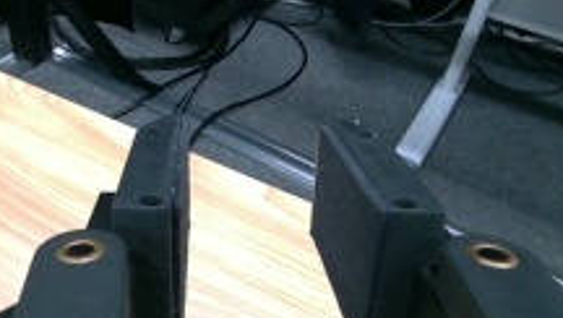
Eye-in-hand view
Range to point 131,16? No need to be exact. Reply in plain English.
That's 1.4 meters.
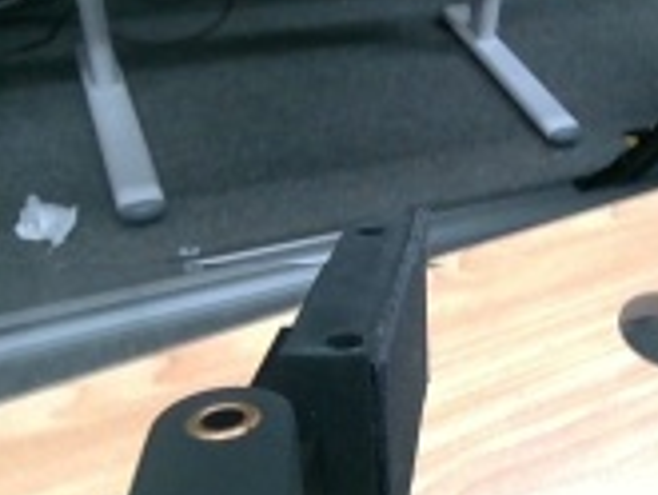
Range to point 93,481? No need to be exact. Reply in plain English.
That's 0.3 meters.
